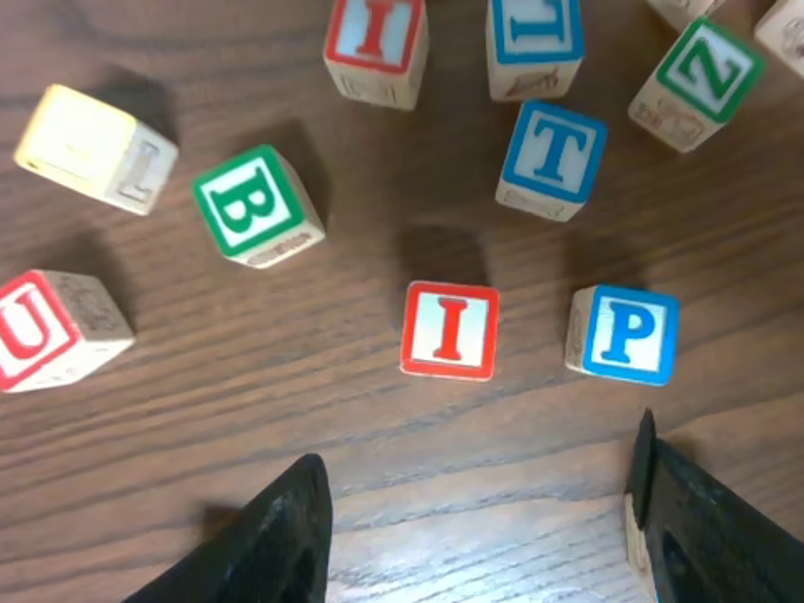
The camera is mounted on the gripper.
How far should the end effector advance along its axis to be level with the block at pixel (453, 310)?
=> 88 mm
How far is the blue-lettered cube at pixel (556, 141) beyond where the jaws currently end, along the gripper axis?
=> 115 mm
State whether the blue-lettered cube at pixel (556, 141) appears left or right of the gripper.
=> right
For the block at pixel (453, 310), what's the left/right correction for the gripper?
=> left: 7 mm
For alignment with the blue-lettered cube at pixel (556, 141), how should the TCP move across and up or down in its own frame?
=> right: 28 mm and up: 44 mm
